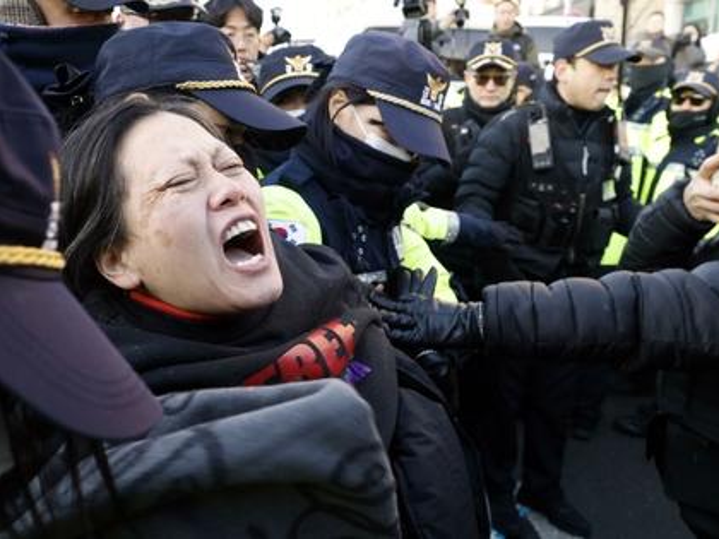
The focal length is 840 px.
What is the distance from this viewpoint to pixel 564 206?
13.5 feet

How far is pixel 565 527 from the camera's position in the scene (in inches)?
149

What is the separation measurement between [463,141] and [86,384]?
466 cm

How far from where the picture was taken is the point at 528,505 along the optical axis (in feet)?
13.1

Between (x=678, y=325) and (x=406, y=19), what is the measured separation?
12.0 feet

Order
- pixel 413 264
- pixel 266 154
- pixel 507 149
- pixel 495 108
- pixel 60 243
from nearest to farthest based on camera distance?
pixel 60 243, pixel 413 264, pixel 266 154, pixel 507 149, pixel 495 108

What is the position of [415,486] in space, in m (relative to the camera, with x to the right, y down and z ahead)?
(0.08, 0.33, 1.27)

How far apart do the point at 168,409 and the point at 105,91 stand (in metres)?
1.01

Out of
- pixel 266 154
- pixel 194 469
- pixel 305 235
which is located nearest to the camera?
pixel 194 469

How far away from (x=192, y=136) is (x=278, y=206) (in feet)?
2.36

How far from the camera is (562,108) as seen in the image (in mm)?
4224

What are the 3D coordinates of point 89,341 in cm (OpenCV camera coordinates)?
(-23, 6, 71)

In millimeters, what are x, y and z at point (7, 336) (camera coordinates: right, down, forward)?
(-269, 51, 631)

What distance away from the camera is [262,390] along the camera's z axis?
0.92m

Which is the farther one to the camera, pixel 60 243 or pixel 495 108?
pixel 495 108

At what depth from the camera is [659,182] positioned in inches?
217

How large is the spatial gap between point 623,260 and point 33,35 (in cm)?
193

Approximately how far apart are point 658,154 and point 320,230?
481 cm

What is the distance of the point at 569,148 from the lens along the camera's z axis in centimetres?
416

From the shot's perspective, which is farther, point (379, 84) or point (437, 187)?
point (437, 187)

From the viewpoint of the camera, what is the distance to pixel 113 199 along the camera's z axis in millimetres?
1273

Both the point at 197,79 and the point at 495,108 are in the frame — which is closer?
the point at 197,79

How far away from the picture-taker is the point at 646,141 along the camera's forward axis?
6775 millimetres
